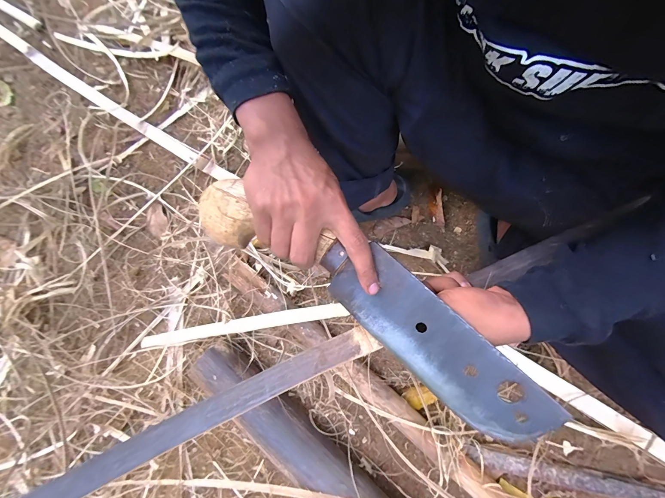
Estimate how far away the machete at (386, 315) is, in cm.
28.7
